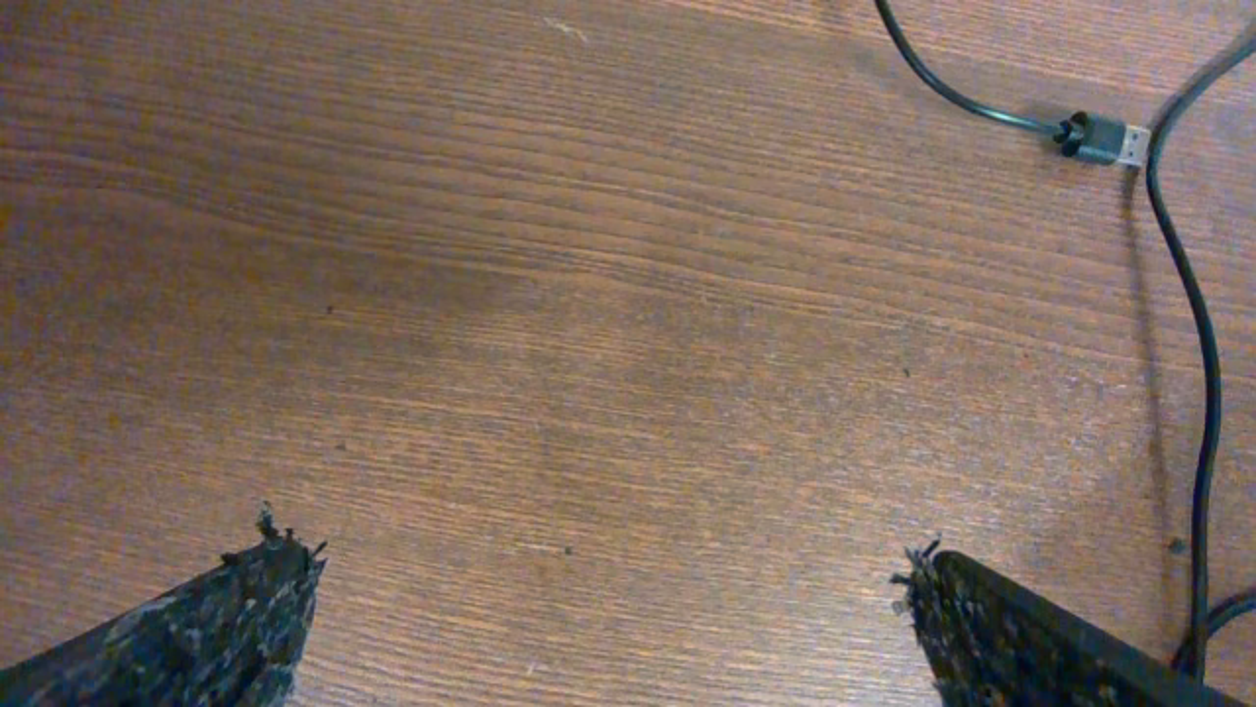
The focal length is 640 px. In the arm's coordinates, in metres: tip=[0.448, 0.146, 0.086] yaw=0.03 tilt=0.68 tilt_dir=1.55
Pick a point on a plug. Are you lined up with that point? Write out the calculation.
Plug: at (1096, 138)
Going straight down, the gripper lands at: (610, 540)
Gap right in the image ≈ 0.164 m
Gap up in the image ≈ 0.134 m
Image right, in the arm's axes = (cos(yaw), sin(yaw)) = (cos(0.03), sin(0.03)) = (1.000, 0.030)
Image up, in the arm's axes = (-sin(yaw), cos(yaw)) = (-0.030, 1.000)
Move = gap right · image right + gap up · image up = 0.164 · (1.000, 0.030) + 0.134 · (-0.030, 1.000) = (0.160, 0.139) m
Goal = tip + move = (0.448, 0.146) + (0.160, 0.139) = (0.608, 0.285) m
Length of the move = √(0.160² + 0.139²) = 0.212 m
Lined up (within 0.02 m)? 0.212 ≥ 0.02, so no
